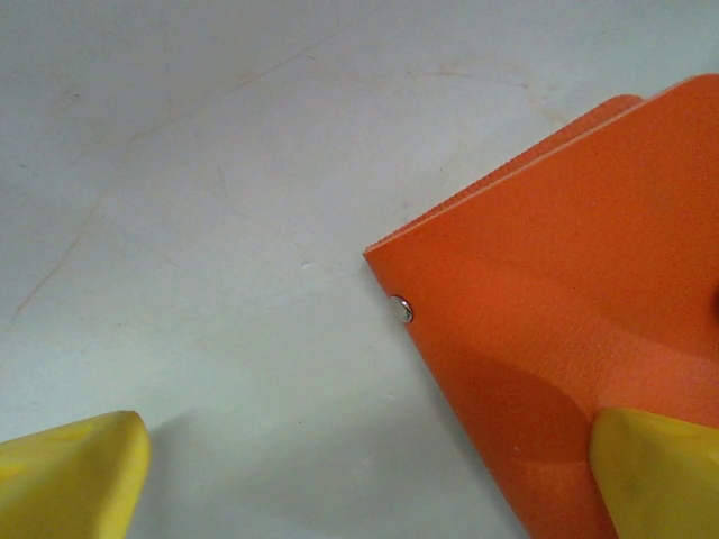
Relative to the camera, the white table at <224, 168> sits at a depth of 9.9 centimeters.
Looking through the camera, the spot at pixel <548, 506> is about 9.4 centimeters away.
In this image, the depth of the spot at pixel <435, 47> is roughly 9.6 centimeters.
Measured point to point, the white table at <224, 168> and the spot at pixel <548, 506> are 10.3 centimeters apart.
From where the picture was taken, the spot at pixel <383, 193> is about 9.9 centimeters away.
The spot at pixel <289, 480> appears at a camera distance of 10.7 centimeters.
Going straight from the spot at pixel <289, 480> to the spot at pixel <385, 438> covers 2.6 centimeters.
Between the spot at pixel <34, 481> and the spot at pixel <76, 171>, the greater distance from the camera belongs to the spot at pixel <76, 171>.
